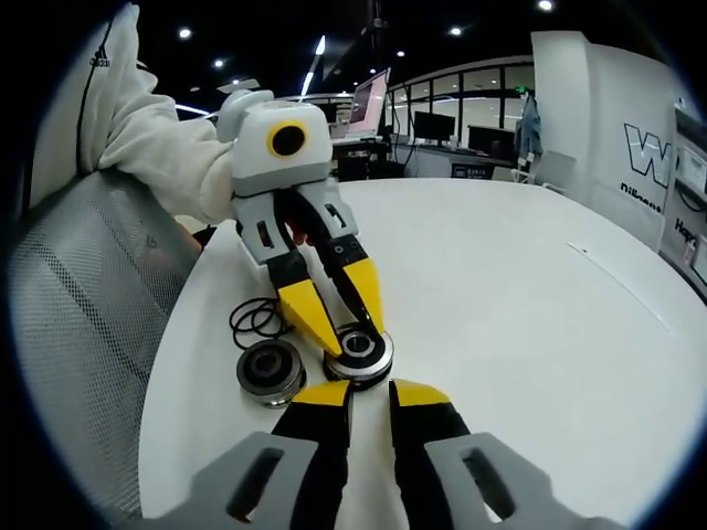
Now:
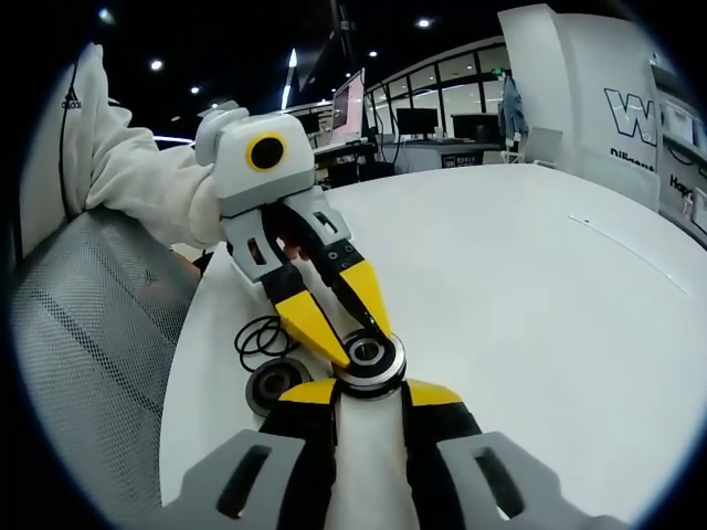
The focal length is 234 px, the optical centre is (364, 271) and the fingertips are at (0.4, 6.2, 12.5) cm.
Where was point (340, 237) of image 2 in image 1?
[348, 232]
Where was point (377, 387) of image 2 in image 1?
[364, 379]
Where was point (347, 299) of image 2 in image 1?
[346, 293]
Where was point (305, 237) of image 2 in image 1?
[314, 228]
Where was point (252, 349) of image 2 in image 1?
[246, 327]
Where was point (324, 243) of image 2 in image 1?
[331, 236]
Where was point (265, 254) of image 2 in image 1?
[273, 238]
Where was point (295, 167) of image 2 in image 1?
[313, 157]
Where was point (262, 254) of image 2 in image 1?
[270, 238]
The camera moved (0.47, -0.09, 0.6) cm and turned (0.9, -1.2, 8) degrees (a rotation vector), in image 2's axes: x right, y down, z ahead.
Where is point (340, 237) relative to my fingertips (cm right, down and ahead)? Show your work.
Same point in image 1: (348, 232)
Lens distortion: small
With the camera's turn undone = (348, 232) rotated by (-0.9, 1.2, -8) degrees = (348, 238)
Shift in x = 348 − 340 = 8 px, too small to triangulate
Estimated depth ≈ 15.2 cm
Right of the camera = (x − centre x) × depth ÷ focal length = (340 − 364) × 15.2 ÷ 234 = -1.6 cm
Down from the camera = (y − centre y) × depth ÷ focal length = (237 − 271) × 15.2 ÷ 234 = -2.2 cm
Offset = (right, down, depth) − fingertips = (-1.6, -2.2, 15.2) − (0.4, 6.2, 12.5) = (-2.0, -8.4, 2.7) cm
Between the fingers? no
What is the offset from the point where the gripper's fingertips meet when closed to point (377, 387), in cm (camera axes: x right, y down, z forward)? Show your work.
Same point in image 1: (364, 379)
Lens distortion: small
With the camera's turn undone = (364, 379) rotated by (-0.9, 1.2, -8) degrees = (384, 382)
Shift in x = 384 − 377 = 7 px, too small to triangulate
Estimated depth ≈ 10.9 cm
Right of the camera ≈ 0.7 cm
Down from the camera ≈ 6.0 cm
Offset = (right, down, depth) − fingertips = (0.7, 6.0, 10.9) − (0.4, 6.2, 12.5) = (0.3, -0.2, -1.6) cm
Between the fingers? yes
